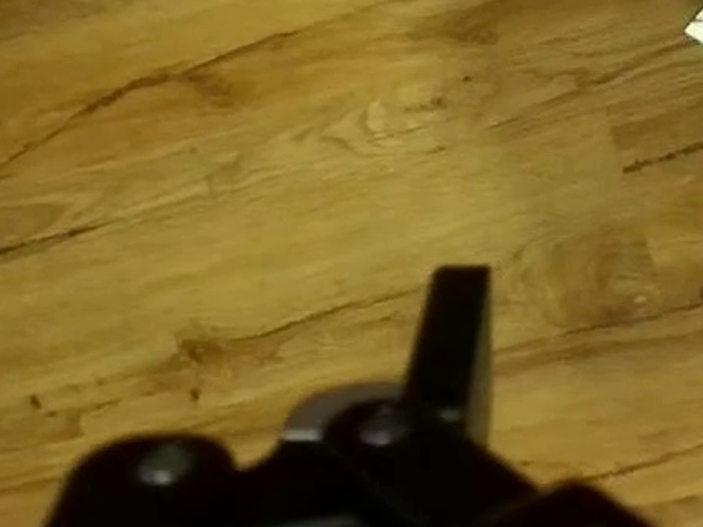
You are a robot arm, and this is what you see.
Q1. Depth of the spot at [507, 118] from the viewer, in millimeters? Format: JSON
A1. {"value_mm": 1011}

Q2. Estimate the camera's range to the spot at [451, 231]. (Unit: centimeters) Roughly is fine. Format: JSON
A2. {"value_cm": 107}

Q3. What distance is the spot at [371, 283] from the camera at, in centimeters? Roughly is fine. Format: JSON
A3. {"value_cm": 111}

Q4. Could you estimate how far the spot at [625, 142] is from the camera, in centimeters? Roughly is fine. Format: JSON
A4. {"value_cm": 99}

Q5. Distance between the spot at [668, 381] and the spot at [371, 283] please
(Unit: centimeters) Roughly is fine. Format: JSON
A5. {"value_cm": 28}

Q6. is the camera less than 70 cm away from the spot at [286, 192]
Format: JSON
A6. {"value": false}

